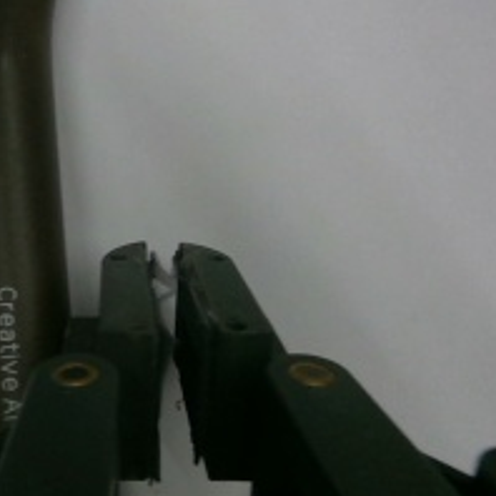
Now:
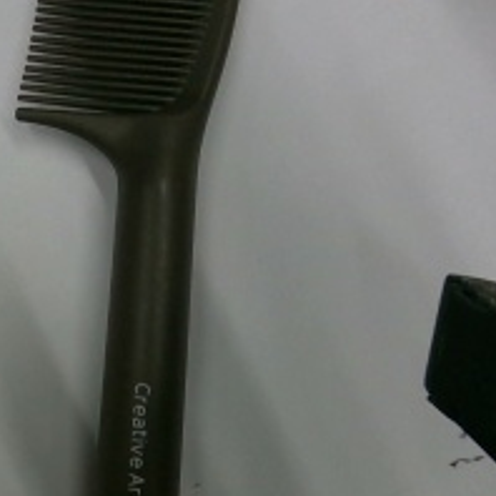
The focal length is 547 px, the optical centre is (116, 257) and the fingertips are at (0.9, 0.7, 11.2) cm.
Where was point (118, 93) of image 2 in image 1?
out of view
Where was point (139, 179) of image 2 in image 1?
out of view
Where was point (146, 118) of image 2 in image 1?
out of view
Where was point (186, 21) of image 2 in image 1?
out of view
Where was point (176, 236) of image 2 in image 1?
[29, 115]
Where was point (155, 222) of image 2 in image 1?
[1, 102]
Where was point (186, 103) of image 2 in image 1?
out of view
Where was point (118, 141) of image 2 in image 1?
out of view
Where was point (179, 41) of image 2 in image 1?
out of view
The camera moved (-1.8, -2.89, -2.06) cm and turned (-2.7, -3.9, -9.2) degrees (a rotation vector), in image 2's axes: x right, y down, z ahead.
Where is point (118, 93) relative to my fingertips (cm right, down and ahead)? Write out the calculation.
Match in image 1: out of view, so can't triangulate
Estimated depth ≈ 13.1 cm
Right of the camera = (x − centre x) × depth ÷ focal length = (118 − 116) × 13.1 ÷ 547 = 0.0 cm
Down from the camera = (y − centre y) × depth ÷ focal length = (93 − 257) × 13.1 ÷ 547 = -3.9 cm
Offset = (right, down, depth) − fingertips = (0.0, -3.9, 13.1) − (0.9, 0.7, 11.2) = (-0.9, -4.6, 1.9) cm
Between the fingers? no
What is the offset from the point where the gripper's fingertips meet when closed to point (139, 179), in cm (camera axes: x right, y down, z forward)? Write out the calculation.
Match in image 1: out of view, so can't triangulate
Estimated depth ≈ 12.6 cm
Right of the camera = (x − centre x) × depth ÷ focal length = (139 − 116) × 12.6 ÷ 547 = 0.5 cm
Down from the camera = (y − centre y) × depth ÷ focal length = (179 − 257) × 12.6 ÷ 547 = -1.8 cm
Offset = (right, down, depth) − fingertips = (0.5, -1.8, 12.6) − (0.9, 0.7, 11.2) = (-0.4, -2.5, 1.4) cm
Between the fingers? no
